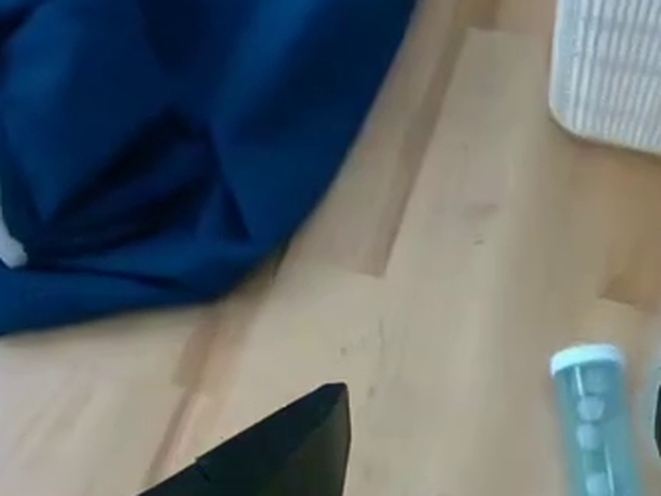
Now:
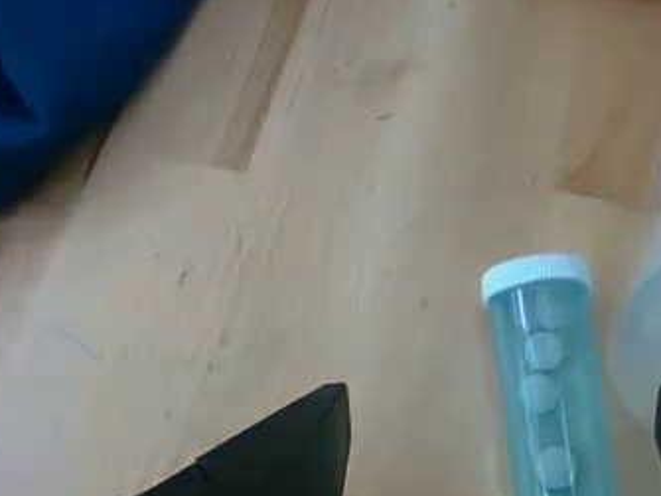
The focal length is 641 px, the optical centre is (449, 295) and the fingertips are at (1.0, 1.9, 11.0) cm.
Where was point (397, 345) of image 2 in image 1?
[491, 402]
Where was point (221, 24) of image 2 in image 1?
[363, 171]
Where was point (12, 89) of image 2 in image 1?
[238, 214]
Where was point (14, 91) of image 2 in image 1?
[239, 215]
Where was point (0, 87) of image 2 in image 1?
[231, 213]
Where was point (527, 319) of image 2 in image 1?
[581, 387]
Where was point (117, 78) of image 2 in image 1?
[298, 208]
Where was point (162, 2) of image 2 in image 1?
[327, 157]
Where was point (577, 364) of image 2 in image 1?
[614, 419]
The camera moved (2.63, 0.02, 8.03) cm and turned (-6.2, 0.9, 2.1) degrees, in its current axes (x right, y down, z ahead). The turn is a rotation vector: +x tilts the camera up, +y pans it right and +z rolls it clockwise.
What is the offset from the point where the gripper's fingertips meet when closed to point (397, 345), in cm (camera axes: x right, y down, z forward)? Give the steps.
Match in image 1: (491, 402)
Lens distortion: small
With the camera's turn undone = (491, 402) rotated by (6.2, -0.9, -2.1) degrees = (483, 330)
Parallax in x = 483 - 397 = 86 px
Pixels from centre = 483 - 449 = 34 px
Depth = (focal length × move right - pixels from centre × move ahead) / parallax = (641 × 2.63 - 34 × 8.03) / 86 = (1685.83 - 273.02) / 86 = 1412.81 / 86 = 16.4 cm
Right of the camera = (x - centre x) × depth / focal length = (397 - 449) × 16.4 / 641 = -1.3 cm
Down from the camera = (y - centre y) × depth / focal length = (345 - 295) × 16.4 / 641 = 1.3 cm
From the fingertips = (right, down, depth) - fingertips = (-1.3, 1.3, 16.4) - (1.0, 1.9, 11.0) = (-2.3, -0.6, 5.4) cm
Between the fingers? no
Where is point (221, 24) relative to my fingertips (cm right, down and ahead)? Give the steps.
Match in image 1: (363, 171)
Lens distortion: small
With the camera's turn undone = (363, 171) rotated by (6.2, -0.9, -2.1) degrees = (344, 100)
Parallax in x = 344 - 221 = 123 px
Pixels from centre = 344 - 449 = -105 px
Depth = (focal length × move right - pixels from centre × move ahead) / parallax = (641 × 2.63 - (-105) × 8.03) / 123 = (1685.83 - (-843.15)) / 123 = 2528.98 / 123 = 20.6 cm
Right of the camera = (x - centre x) × depth / focal length = (221 - 449) × 20.6 / 641 = -7.3 cm
Down from the camera = (y - centre y) × depth / focal length = (24 - 295) × 20.6 / 641 = -8.7 cm
From the fingertips = (right, down, depth) - fingertips = (-7.3, -8.7, 20.6) - (1.0, 1.9, 11.0) = (-8.3, -10.6, 9.6) cm
Between the fingers? no
